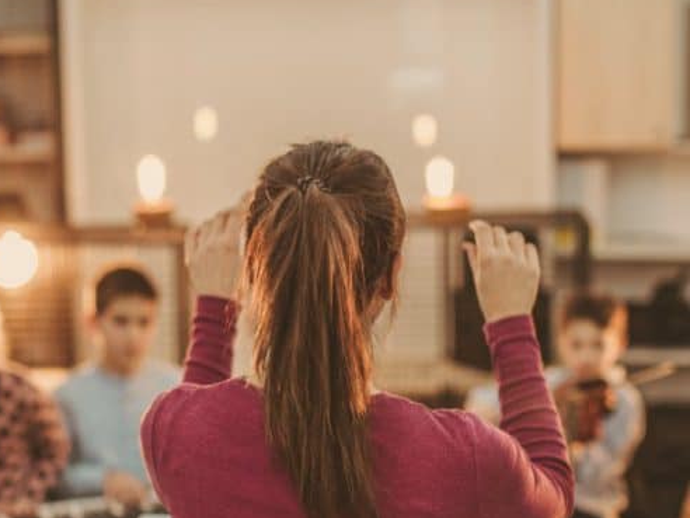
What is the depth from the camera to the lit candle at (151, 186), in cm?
278.3
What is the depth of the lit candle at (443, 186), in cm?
286.5
